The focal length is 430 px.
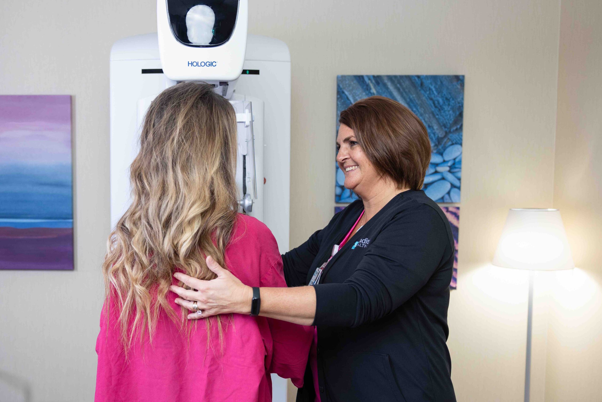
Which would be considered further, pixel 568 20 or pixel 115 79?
pixel 568 20

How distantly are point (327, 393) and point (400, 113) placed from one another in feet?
2.73

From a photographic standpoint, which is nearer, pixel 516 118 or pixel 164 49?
pixel 164 49

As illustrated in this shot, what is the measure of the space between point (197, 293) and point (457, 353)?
2016mm

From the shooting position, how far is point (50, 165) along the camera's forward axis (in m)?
2.29

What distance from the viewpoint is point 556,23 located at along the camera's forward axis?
2326 millimetres

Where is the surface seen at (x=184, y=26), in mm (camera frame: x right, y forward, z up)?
(-339, 1244, 508)

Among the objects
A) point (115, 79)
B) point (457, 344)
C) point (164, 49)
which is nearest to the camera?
point (164, 49)

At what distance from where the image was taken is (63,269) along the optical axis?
2342mm

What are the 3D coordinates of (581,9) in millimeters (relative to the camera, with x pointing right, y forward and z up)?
(1408, 2146, 959)

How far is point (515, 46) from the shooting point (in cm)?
233

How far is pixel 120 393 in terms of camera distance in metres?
0.91

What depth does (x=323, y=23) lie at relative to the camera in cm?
230

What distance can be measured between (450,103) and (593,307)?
1.21 m

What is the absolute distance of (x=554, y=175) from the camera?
2377 millimetres

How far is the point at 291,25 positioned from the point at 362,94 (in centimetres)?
53

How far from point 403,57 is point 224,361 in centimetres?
193

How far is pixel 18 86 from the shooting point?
230cm

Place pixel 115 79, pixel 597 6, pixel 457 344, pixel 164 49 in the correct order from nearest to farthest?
pixel 164 49 → pixel 115 79 → pixel 597 6 → pixel 457 344

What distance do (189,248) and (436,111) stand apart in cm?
182

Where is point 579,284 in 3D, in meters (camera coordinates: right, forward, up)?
(1.38, 2.12, -0.42)

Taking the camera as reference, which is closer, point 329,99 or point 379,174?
point 379,174

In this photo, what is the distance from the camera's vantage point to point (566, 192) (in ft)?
7.42
